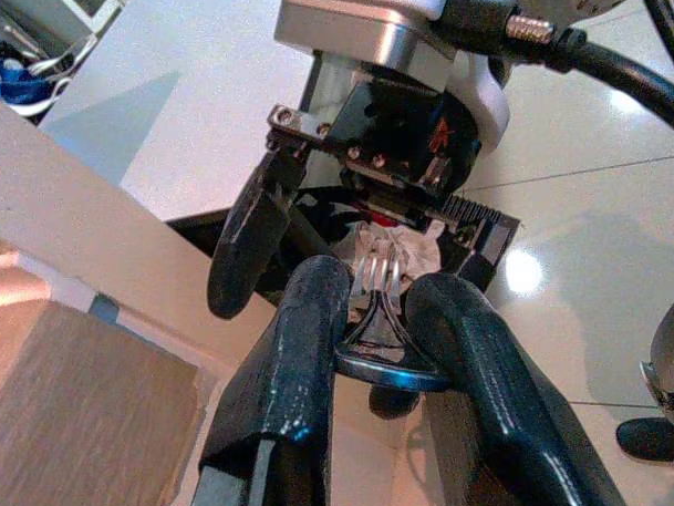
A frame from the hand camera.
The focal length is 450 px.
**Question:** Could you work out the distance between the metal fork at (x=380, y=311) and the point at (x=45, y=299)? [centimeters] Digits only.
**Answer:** 33.3

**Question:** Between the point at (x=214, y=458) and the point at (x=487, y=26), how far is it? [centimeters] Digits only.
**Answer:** 10.1

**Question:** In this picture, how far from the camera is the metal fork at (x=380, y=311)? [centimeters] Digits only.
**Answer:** 11.1

